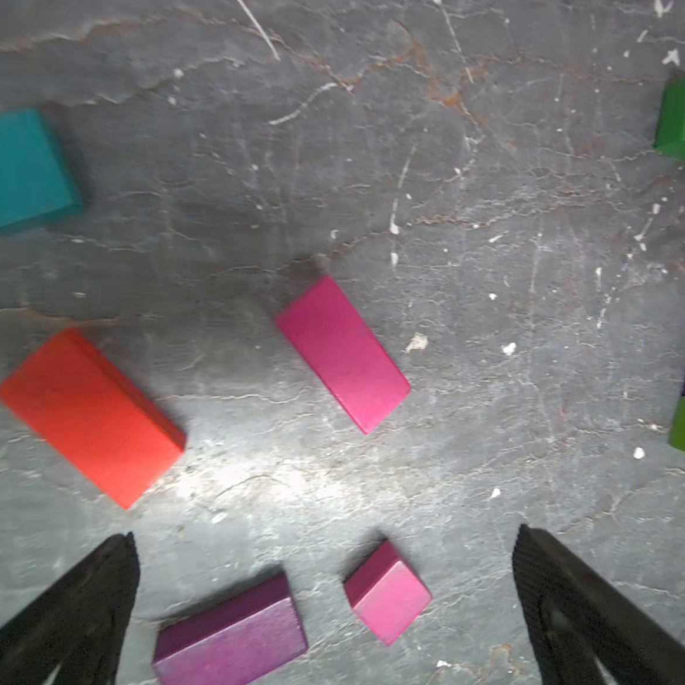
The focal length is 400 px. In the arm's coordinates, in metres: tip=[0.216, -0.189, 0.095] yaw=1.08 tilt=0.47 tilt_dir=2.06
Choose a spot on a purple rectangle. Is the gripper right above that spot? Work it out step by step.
Purple rectangle: at (231, 639)
Where the gripper would land: (275, 444)
Gap right in the image ≈ -0.021 m
Gap up in the image ≈ -0.073 m
Image right, in the arm's axes = (cos(yaw), sin(yaw)) = (cos(1.08), sin(1.08)) = (0.471, 0.882)
Image up, in the arm's axes = (-sin(yaw), cos(yaw)) = (-0.882, 0.471)
Move = gap right · image right + gap up · image up = -0.021 · (0.471, 0.882) + (-0.073) · (-0.882, 0.471) = (0.054, -0.053) m
New position = tip + move = (0.216, -0.189) + (0.054, -0.053) = (0.270, -0.242) m
Distance to move = √(0.054² + (-0.053)²) = 0.076 m
Lined up (within 0.02 m)? 0.076 ≥ 0.02, so no
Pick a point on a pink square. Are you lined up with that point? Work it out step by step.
Pink square: at (387, 594)
Where the gripper would land: (275, 444)
Gap right in the image ≈ 0.048 m
Gap up in the image ≈ -0.066 m
Image right, in the arm's axes = (cos(yaw), sin(yaw)) = (cos(1.08), sin(1.08)) = (0.471, 0.882)
Image up, in the arm's axes = (-sin(yaw), cos(yaw)) = (-0.882, 0.471)
Move = gap right · image right + gap up · image up = 0.048 · (0.471, 0.882) + (-0.066) · (-0.882, 0.471) = (0.081, 0.011) m
New position = tip + move = (0.216, -0.189) + (0.081, 0.011) = (0.297, -0.178) m
Distance to move = √(0.081² + 0.011²) = 0.082 m
Lined up (within 0.02 m)? 0.082 ≥ 0.02, so no
